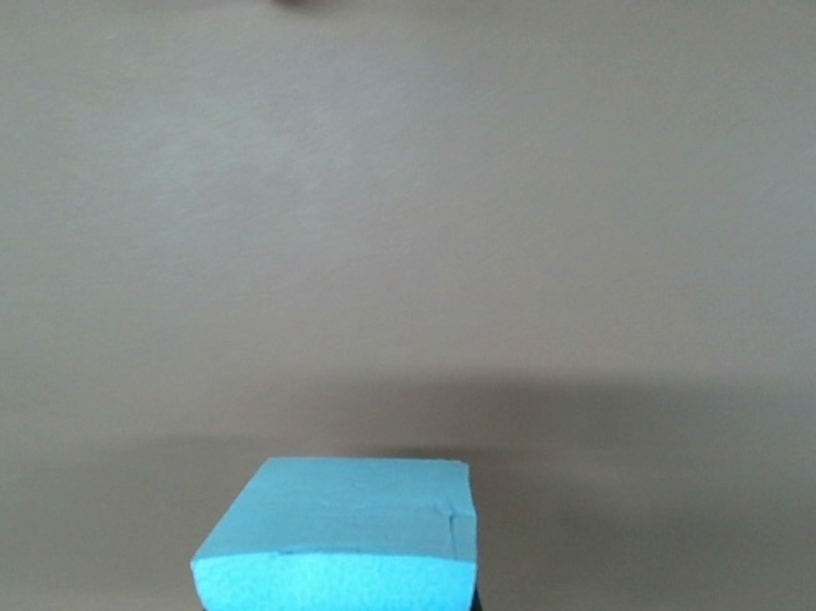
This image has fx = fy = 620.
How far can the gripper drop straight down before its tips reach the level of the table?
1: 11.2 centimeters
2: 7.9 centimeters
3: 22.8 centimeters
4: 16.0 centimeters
1
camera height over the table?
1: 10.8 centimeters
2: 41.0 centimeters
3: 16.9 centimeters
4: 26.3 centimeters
4
